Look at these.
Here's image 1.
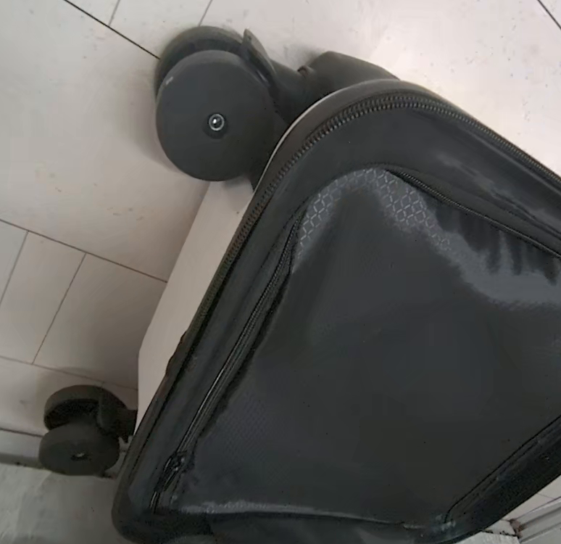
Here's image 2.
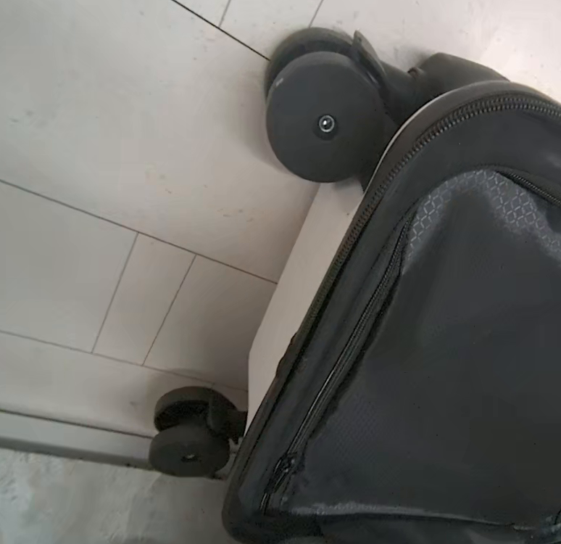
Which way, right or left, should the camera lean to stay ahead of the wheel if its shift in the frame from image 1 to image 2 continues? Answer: Right
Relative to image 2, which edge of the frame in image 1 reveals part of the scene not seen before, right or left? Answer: Right
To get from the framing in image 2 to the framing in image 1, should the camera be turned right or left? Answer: Right
